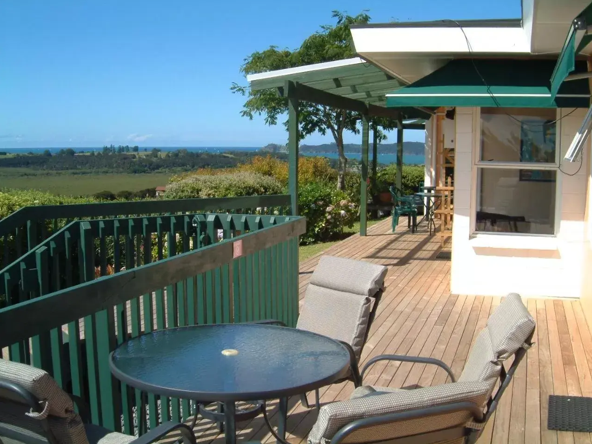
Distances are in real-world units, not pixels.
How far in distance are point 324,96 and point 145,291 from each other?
6.13 m

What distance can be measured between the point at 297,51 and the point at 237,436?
17.1 metres

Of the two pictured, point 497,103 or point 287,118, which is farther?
point 287,118

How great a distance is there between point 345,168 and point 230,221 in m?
16.0

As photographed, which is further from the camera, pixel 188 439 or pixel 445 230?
pixel 445 230

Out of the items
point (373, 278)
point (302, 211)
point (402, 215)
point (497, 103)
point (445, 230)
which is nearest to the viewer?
point (373, 278)

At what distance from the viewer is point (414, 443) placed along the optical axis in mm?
1808

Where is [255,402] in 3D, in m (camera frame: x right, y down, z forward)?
(-0.24, 1.05, 3.38)

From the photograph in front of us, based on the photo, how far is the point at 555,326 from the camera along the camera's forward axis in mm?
5185

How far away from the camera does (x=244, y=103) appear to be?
70.3ft

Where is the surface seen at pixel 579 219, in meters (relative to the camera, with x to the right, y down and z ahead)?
(2.92, -0.02, 5.96)

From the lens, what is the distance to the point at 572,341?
15.7 feet

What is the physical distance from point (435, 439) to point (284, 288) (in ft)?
8.67

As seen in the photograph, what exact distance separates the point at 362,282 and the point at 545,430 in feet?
4.21

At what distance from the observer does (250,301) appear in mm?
3838

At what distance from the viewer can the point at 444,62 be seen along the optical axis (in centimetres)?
655

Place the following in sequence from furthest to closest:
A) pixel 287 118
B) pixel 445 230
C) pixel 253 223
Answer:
pixel 287 118, pixel 445 230, pixel 253 223

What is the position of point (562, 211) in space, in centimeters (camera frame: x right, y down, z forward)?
(276, -11, 601)

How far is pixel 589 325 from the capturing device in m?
5.13

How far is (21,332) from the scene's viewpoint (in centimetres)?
196

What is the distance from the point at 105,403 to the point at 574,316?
453 cm

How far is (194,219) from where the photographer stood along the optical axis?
201 inches
